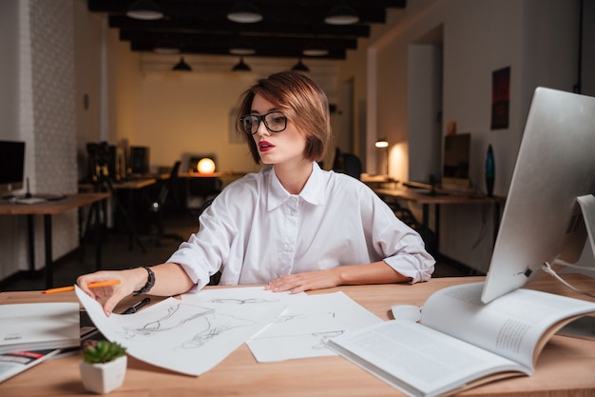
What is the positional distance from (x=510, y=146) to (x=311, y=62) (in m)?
7.64

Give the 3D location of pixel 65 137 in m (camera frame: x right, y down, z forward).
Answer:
(-2.47, -0.65, 5.59)

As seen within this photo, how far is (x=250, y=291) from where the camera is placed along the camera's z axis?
1.29 meters

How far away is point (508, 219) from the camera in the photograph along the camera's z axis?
87 cm

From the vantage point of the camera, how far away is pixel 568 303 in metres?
0.93

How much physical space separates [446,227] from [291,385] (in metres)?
5.15

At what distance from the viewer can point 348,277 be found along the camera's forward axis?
1.37 meters

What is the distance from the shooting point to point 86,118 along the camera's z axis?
7.03 meters

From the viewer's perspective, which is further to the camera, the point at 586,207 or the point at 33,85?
the point at 33,85

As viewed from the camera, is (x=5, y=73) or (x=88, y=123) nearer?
(x=5, y=73)

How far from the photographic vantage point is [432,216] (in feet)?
20.4

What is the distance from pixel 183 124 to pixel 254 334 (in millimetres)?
10445

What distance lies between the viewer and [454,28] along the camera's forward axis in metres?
5.25

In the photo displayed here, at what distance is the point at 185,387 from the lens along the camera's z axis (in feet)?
2.51

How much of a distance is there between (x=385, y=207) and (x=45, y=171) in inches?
174

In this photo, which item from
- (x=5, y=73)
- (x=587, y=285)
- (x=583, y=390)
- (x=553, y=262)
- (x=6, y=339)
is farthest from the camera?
(x=5, y=73)

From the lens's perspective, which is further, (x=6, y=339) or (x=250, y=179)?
(x=250, y=179)

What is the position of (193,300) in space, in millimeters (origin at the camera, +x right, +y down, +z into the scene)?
(-241, 235, 1216)

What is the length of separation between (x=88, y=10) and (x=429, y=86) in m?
4.62

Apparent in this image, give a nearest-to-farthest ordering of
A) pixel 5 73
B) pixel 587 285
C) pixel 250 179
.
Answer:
1. pixel 587 285
2. pixel 250 179
3. pixel 5 73

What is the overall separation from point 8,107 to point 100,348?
14.8 ft

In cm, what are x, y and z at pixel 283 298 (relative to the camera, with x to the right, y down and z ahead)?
(-3, 23, 123)

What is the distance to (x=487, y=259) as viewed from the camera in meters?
4.66
